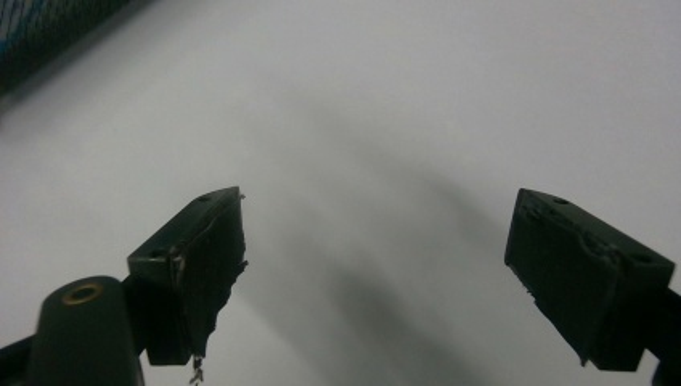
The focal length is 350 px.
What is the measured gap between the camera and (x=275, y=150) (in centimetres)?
17.6

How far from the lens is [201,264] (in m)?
0.073

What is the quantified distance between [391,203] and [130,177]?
129 millimetres

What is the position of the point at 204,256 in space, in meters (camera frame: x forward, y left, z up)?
(0.075, 0.029, -0.014)

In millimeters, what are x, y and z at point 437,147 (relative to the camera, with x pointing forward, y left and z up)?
(174, -49, 23)

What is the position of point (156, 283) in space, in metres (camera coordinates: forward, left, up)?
(0.064, 0.034, -0.017)

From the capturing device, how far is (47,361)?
0.047 m

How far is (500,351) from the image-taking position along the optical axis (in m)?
0.137

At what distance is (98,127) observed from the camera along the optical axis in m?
0.185

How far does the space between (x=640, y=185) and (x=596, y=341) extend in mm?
136

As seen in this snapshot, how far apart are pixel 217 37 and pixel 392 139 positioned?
12.3 cm

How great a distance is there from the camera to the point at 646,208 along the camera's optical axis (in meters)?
0.159

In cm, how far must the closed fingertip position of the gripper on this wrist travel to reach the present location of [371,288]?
5.0

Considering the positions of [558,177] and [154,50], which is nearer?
[558,177]

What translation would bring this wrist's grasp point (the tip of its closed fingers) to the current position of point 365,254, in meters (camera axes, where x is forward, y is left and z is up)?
(0.042, -0.002, -0.021)

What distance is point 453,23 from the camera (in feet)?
0.679

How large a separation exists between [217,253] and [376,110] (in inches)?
5.01

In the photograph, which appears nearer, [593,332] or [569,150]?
[593,332]

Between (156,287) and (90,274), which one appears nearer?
(156,287)

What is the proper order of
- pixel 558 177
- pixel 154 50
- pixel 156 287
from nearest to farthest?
pixel 156 287, pixel 558 177, pixel 154 50

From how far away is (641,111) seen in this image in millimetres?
179

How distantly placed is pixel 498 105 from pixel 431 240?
0.276 ft

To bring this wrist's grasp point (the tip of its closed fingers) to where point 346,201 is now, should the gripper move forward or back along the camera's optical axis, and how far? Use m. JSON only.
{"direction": "forward", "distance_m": 0.052}

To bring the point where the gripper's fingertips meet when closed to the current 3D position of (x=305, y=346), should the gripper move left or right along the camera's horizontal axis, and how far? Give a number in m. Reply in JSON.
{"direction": "left", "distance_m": 0.023}

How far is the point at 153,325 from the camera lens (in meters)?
0.067

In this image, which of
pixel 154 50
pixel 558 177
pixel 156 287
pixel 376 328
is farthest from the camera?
pixel 154 50

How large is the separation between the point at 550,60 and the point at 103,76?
0.253 m
